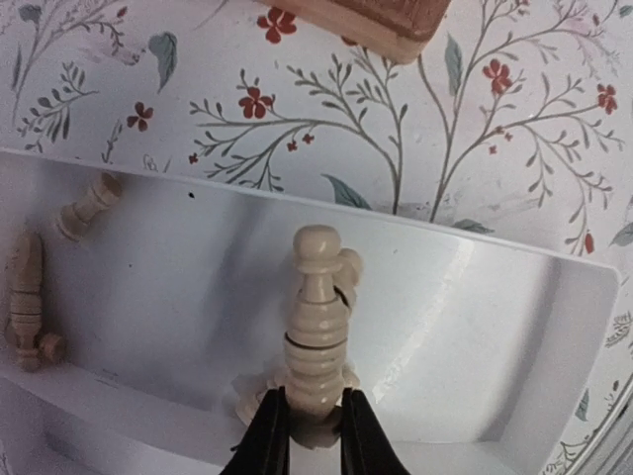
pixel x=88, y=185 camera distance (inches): 4.9
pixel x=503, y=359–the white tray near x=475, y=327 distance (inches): 1.0
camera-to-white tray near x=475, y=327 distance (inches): 5.1
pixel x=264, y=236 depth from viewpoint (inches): 4.9
